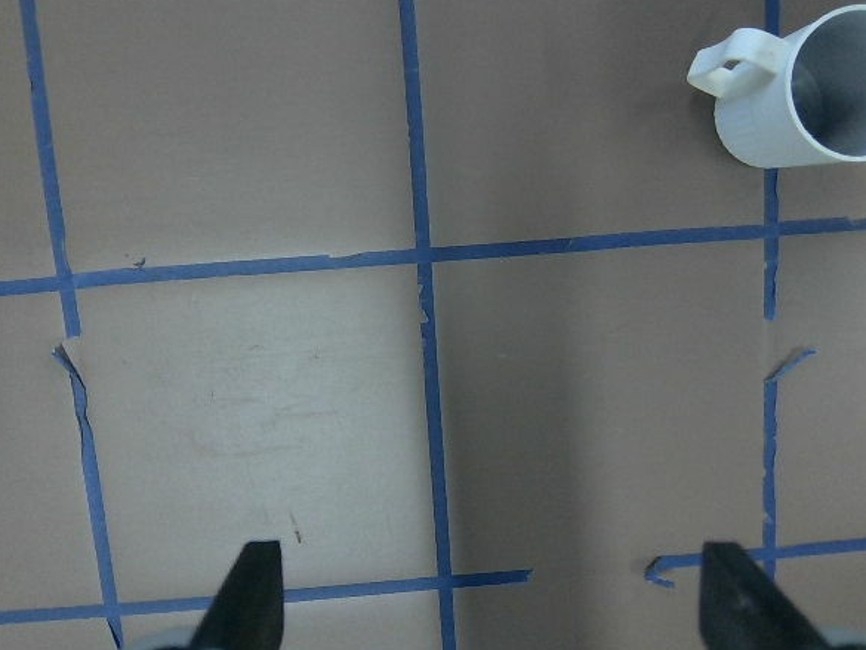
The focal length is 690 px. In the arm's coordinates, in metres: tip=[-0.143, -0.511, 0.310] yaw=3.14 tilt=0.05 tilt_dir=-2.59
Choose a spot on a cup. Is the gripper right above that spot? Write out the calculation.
Cup: pixel (806, 98)
Spot straight below the gripper: (434, 357)
Error right in the image ~ 0.251 m
Error up in the image ~ 0.168 m
Image right, in the arm's axes = (cos(yaw), sin(yaw)) = (cos(3.14), sin(3.14)) = (-1.000, 0.002)
Image up, in the arm's axes = (-sin(yaw), cos(yaw)) = (-0.002, -1.000)
Move = error right * image right + error up * image up = 0.251 * (-1.000, 0.002) + 0.168 * (-0.002, -1.000) = (-0.251, -0.167) m
New position = tip + move = (-0.143, -0.511) + (-0.251, -0.167) = (-0.394, -0.678) m
Distance to move = sqrt((-0.251)**2 + (-0.167)**2) = 0.301 m
Lined up (within 0.02 m)? 0.301 >= 0.02, so no
